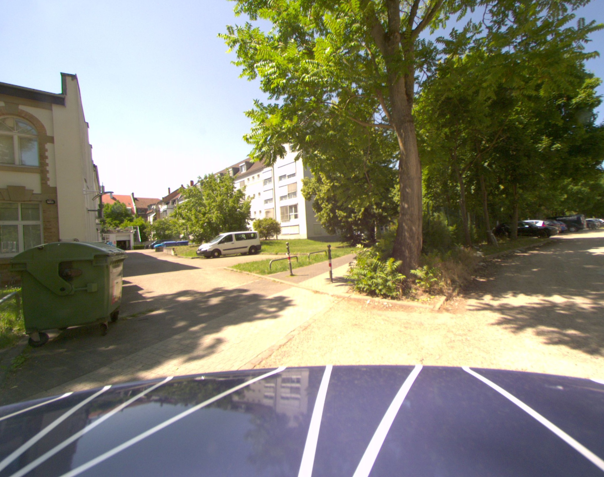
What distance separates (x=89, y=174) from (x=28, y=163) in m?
4.85

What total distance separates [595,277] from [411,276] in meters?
5.54

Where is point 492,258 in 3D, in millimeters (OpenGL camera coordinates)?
(7552, -789, -9713)

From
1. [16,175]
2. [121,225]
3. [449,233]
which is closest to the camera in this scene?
[449,233]

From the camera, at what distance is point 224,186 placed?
2961cm

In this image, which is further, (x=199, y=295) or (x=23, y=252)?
(x=23, y=252)

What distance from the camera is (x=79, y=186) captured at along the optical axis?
12713 mm

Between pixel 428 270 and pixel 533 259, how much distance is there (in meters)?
7.52

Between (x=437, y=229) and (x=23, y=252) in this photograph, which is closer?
(x=437, y=229)

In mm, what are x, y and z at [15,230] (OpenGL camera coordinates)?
(-11704, 353, -12355)

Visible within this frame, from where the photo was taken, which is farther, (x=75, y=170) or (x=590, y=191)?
(x=590, y=191)

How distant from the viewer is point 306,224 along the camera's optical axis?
37.3 meters

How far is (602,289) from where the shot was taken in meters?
5.14

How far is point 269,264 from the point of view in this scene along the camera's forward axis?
12258 millimetres

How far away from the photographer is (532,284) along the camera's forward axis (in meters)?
6.06

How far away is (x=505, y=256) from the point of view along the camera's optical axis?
10408 millimetres

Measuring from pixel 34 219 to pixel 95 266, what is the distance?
39.0 ft

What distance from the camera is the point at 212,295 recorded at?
752 centimetres

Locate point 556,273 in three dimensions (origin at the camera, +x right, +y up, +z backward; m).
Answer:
(7.38, -1.02, -6.91)

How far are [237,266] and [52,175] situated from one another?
841cm

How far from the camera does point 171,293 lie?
26.8 ft

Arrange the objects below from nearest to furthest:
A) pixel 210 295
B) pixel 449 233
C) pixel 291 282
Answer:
1. pixel 210 295
2. pixel 291 282
3. pixel 449 233

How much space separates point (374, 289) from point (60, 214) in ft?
45.0
